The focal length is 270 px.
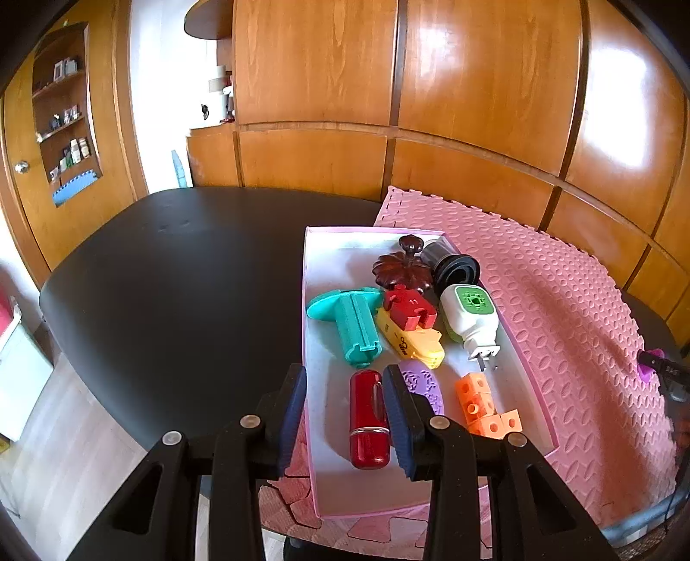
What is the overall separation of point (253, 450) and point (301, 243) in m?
0.365

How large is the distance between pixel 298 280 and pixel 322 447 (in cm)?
22.0

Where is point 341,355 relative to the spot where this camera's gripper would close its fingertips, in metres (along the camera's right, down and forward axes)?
(-0.001, 0.011, 0.089)

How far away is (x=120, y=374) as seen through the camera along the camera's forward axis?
8.74 inches

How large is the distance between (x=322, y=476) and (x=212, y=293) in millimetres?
265

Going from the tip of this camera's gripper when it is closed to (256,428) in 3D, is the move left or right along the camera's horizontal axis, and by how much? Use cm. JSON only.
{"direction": "left", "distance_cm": 2.7}

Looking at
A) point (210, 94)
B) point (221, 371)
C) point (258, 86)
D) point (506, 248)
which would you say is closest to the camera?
point (221, 371)

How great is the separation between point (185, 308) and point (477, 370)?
34.0 centimetres

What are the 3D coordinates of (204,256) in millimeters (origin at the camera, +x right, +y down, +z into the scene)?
(-223, -72, 383)

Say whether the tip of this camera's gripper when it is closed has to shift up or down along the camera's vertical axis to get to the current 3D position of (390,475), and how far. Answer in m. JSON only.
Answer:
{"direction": "down", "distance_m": 0.084}

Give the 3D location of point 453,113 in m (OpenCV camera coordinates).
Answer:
(0.213, -0.362, 0.385)

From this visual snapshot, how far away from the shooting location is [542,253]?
39.8 cm

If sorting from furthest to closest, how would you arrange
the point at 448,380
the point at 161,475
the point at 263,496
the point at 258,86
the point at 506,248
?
the point at 258,86, the point at 506,248, the point at 448,380, the point at 263,496, the point at 161,475

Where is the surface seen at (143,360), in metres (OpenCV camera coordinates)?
(-0.231, 0.069, 0.238)

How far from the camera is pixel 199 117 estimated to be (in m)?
0.583

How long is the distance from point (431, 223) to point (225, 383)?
38.3cm

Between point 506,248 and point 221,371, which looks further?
point 506,248

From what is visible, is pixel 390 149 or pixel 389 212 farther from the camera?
pixel 390 149

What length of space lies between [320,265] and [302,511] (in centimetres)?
24.5

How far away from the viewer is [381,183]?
1.764ft

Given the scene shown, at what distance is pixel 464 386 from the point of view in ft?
0.615

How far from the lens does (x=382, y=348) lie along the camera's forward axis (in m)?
0.229

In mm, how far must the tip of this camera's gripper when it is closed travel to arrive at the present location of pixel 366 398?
51

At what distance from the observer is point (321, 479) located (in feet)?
0.482

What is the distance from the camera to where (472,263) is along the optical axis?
0.255m

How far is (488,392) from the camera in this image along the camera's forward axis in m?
0.179
